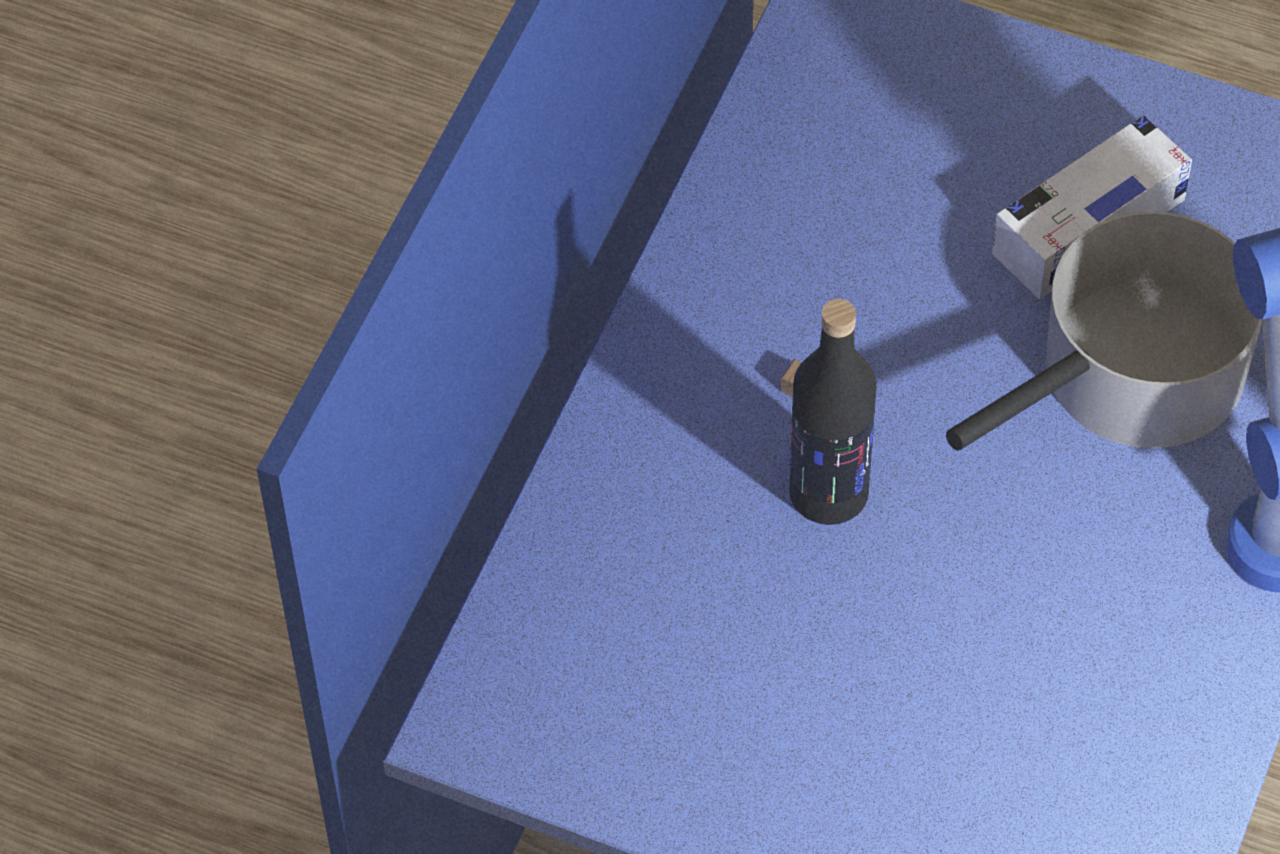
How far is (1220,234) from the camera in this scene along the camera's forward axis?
352.5 centimetres

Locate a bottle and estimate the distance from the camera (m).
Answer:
[832,423], 3.341 m

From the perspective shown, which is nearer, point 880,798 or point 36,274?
point 880,798

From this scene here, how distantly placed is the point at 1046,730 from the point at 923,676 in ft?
0.407

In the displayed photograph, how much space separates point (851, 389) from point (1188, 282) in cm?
46.6

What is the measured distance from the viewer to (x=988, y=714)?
3379 mm

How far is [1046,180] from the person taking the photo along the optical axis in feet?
11.878

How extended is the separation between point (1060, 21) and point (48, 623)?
1.555 metres

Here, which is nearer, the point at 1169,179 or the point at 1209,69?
the point at 1169,179

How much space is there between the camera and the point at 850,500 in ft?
11.361

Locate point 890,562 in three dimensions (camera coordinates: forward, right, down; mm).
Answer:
(3468, 236, 128)

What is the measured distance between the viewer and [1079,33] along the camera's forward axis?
486.8 centimetres

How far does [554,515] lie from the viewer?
137.83 inches

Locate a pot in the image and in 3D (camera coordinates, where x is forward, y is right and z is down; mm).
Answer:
(1139,335), at (3597, 488, -89)

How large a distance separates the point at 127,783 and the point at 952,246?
1254 millimetres

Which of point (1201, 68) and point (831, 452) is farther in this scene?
point (1201, 68)

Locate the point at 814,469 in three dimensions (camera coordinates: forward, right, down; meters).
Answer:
(3.415, 0.162, 0.039)

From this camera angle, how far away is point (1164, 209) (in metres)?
3.672

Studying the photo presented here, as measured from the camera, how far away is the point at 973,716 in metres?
3.379
